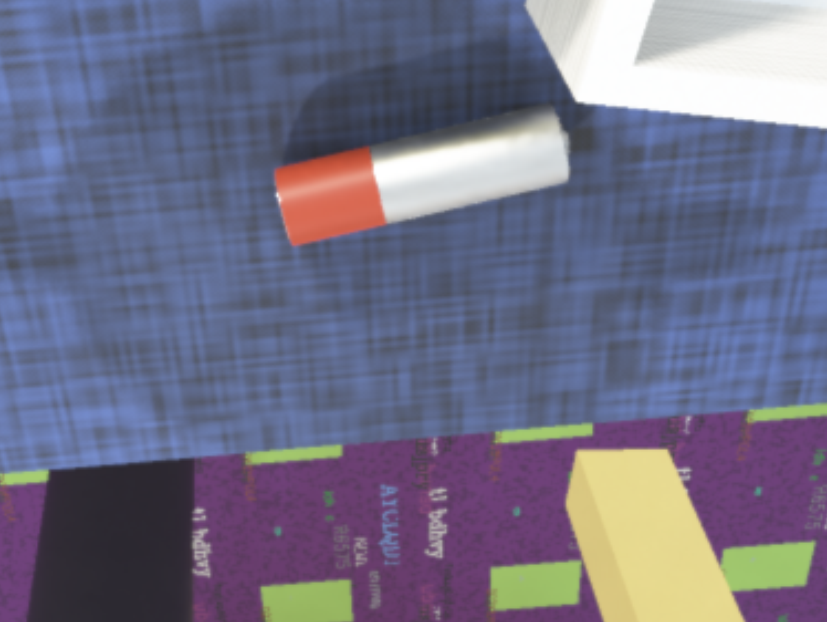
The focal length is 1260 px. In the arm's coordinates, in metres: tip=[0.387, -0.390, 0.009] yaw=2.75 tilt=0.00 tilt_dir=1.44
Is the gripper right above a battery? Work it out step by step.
Battery: at (423, 173)
Spot straight below the gripper: (210, 180)
Gap right in the picture ≈ 0.037 m
Gap up in the picture ≈ 0.009 m
Picture right, in the arm's axes = (cos(yaw), sin(yaw)) = (cos(2.75), sin(2.75)) = (-0.924, 0.382)
Picture up, in the arm's axes = (-sin(yaw), cos(yaw)) = (-0.382, -0.924)
Move = gap right × picture right + gap up × picture up = 0.037 × (-0.924, 0.382) + 0.009 × (-0.382, -0.924) = (-0.038, 0.006) m
Target = tip + move = (0.387, -0.390) + (-0.038, 0.006) = (0.349, -0.384) m
Distance to move = √((-0.038)² + 0.006²) = 0.038 m
Lined up (within 0.02 m)? 0.038 ≥ 0.02, so no
